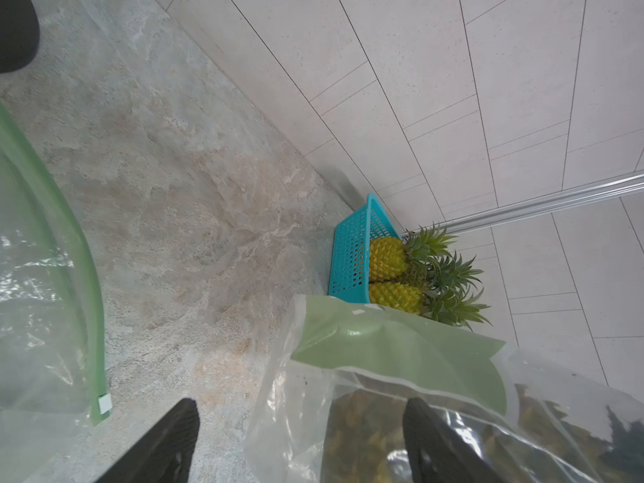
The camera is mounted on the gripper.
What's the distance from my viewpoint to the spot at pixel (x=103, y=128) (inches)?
10.4 inches

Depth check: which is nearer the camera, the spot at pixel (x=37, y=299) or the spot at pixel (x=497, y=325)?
the spot at pixel (x=37, y=299)

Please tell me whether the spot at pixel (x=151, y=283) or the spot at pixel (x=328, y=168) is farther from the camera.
the spot at pixel (x=328, y=168)

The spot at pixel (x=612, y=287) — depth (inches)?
25.0 inches

